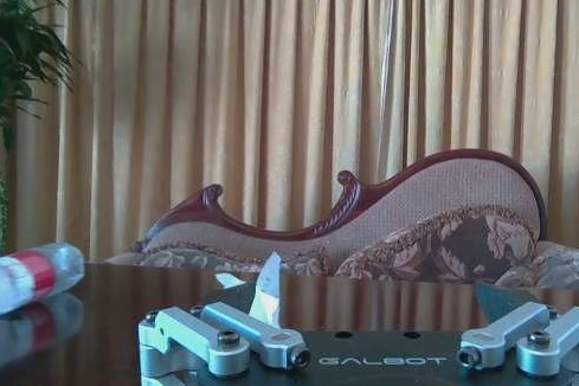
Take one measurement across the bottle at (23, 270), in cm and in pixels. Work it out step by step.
Physical span ≈ 5.9 cm
Opposite edges: (18, 252), (31, 301)
Apparent span = √((31 - 18)² + (301 - 252)²) = 51 px
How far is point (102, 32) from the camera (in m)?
2.517
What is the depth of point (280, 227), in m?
2.461
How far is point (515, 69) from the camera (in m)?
2.414
